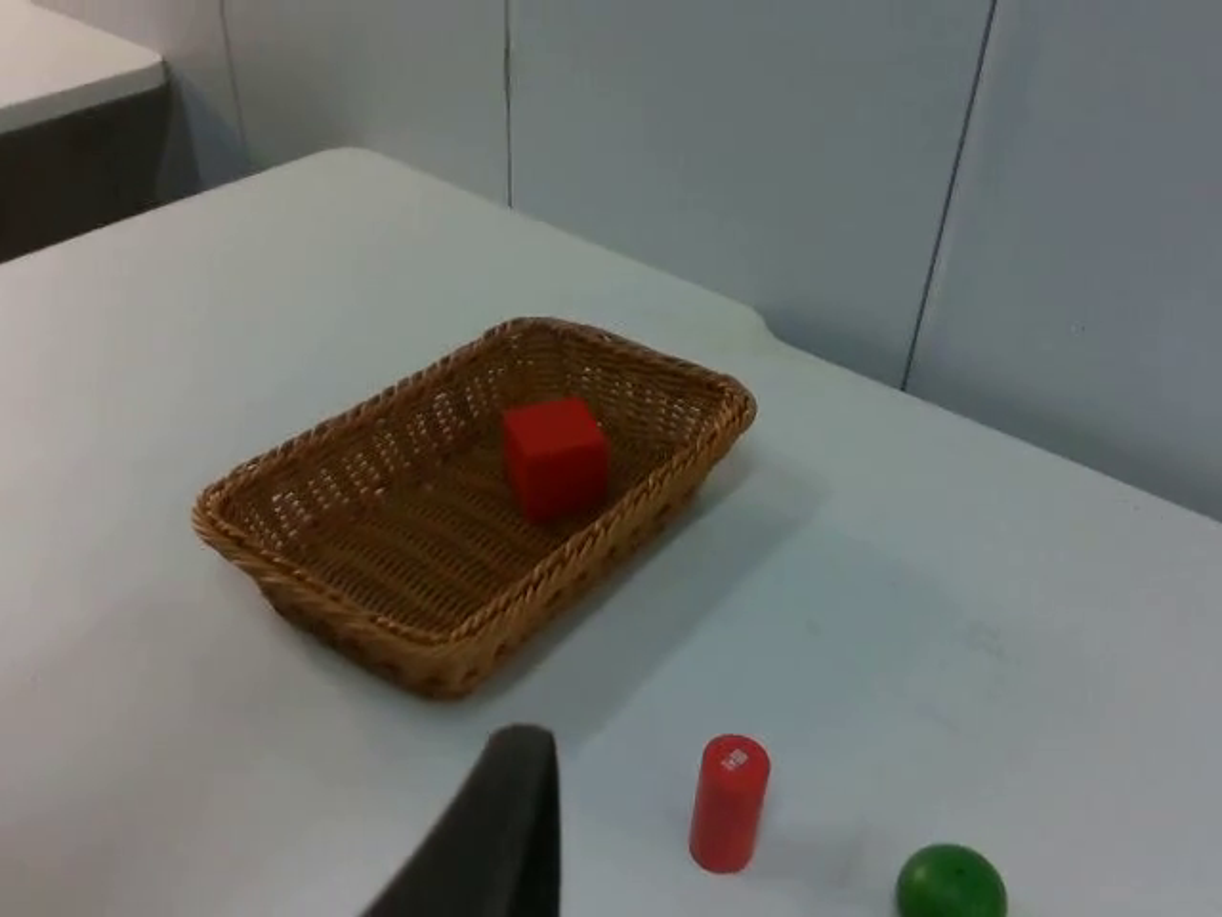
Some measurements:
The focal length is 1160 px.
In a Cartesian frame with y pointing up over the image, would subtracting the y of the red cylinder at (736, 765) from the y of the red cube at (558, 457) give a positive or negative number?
positive
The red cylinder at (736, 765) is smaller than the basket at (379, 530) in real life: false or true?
true
